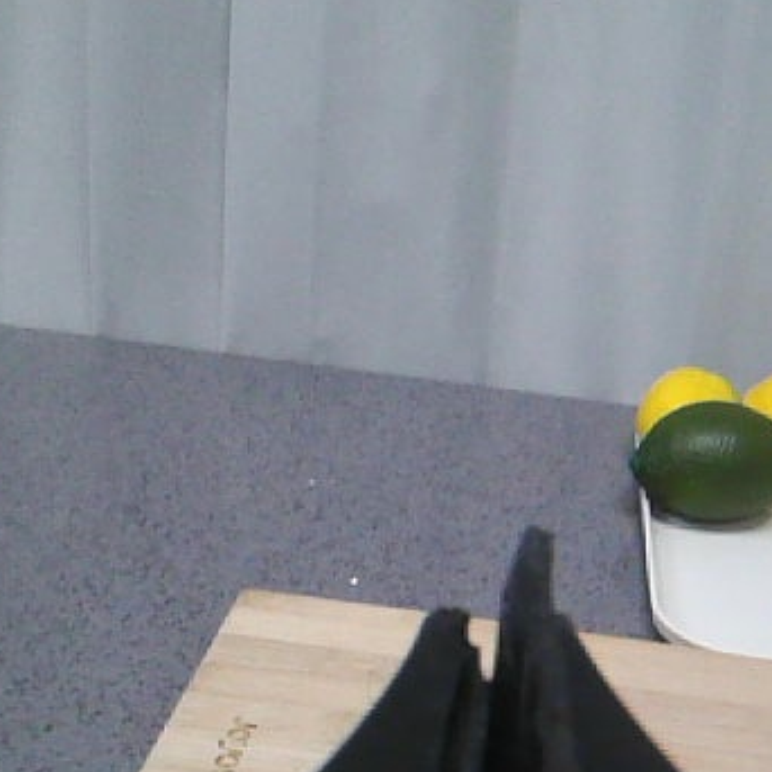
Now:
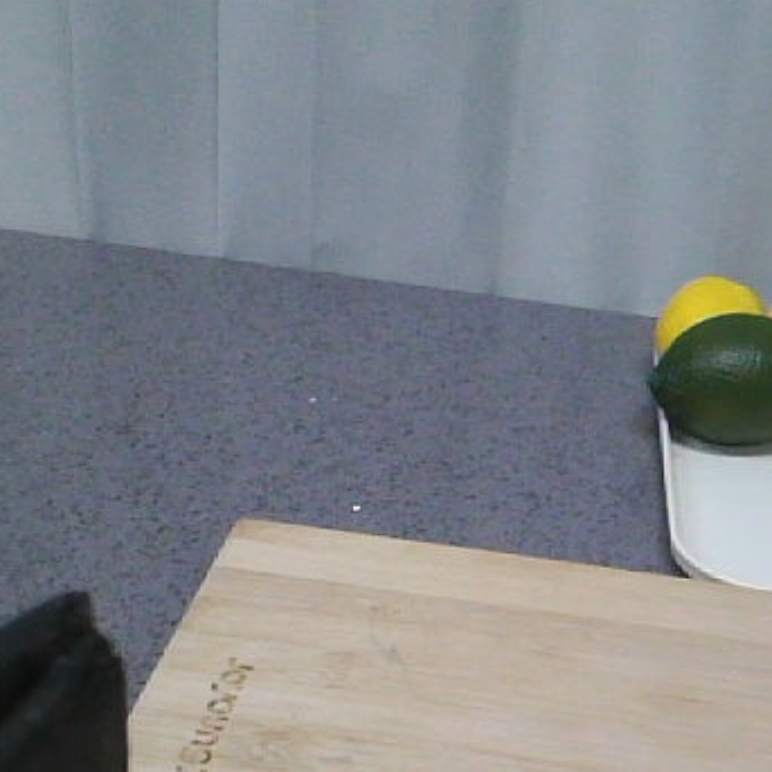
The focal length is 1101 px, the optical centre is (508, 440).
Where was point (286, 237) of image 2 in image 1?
[286, 333]
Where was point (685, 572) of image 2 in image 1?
[665, 639]
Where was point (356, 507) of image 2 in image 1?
[353, 580]
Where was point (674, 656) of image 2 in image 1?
[654, 714]
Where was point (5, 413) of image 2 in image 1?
[20, 495]
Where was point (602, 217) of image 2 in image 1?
[584, 312]
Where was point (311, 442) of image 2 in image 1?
[310, 521]
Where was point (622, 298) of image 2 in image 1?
[605, 388]
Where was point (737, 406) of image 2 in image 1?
[713, 485]
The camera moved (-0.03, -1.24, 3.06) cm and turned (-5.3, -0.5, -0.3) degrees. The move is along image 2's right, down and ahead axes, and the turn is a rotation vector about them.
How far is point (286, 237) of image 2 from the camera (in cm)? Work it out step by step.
Same point in image 1: (286, 333)
Lens distortion: small
Without the rotation = (286, 333) rotated by (5.3, 0.5, 0.3) degrees = (294, 228)
Parallax in y = 228 - 237 = -9 px, too small to triangulate
Depth ≈ 72.8 cm
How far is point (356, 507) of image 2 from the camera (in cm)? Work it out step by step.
Same point in image 1: (353, 580)
Lens distortion: small
Without the rotation = (353, 580) rotated by (5.3, 0.5, 0.3) degrees = (363, 477)
Parallax in y = 477 - 507 = -30 px
Pixels from centre = 477 - 440 = 37 px
Depth = (focal length * move down - pixels from centre * move ahead) / parallax = (1101 * (-1.24) - 37 * 3.06) / (-30) = (-1365.24 - 113.22) / (-30) = -1478.46 / (-30) = 49.3 cm
